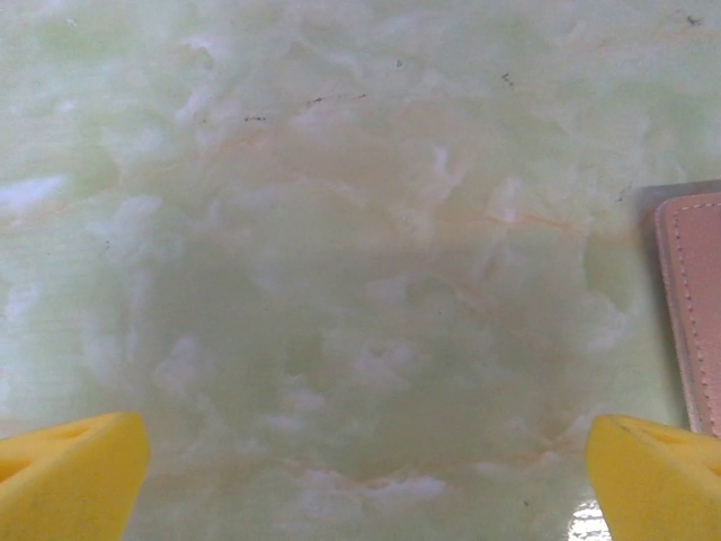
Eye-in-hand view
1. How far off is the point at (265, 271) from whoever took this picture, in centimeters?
roughly 11.2cm
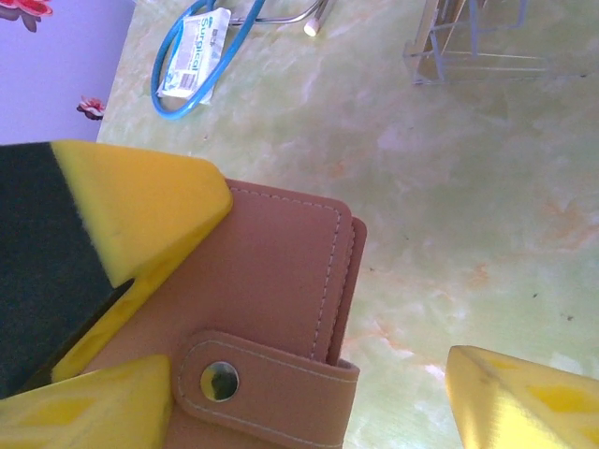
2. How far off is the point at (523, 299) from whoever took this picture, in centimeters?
roughly 18.4cm
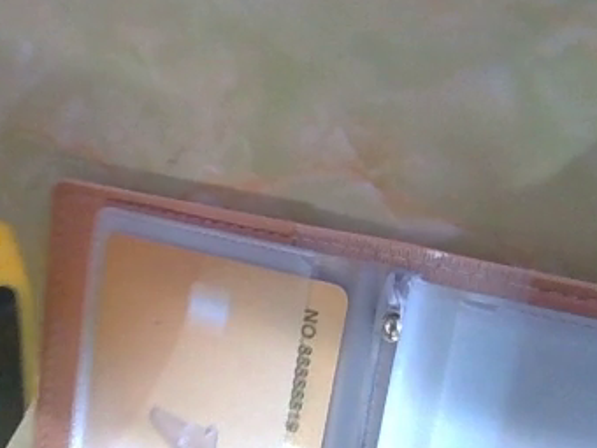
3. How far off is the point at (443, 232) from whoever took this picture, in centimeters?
roughly 13.1cm
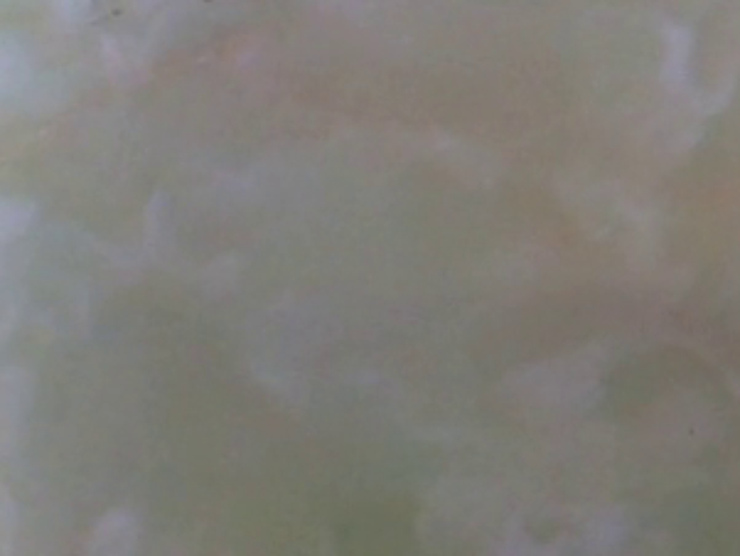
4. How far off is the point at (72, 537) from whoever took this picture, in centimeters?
roughly 11.2cm
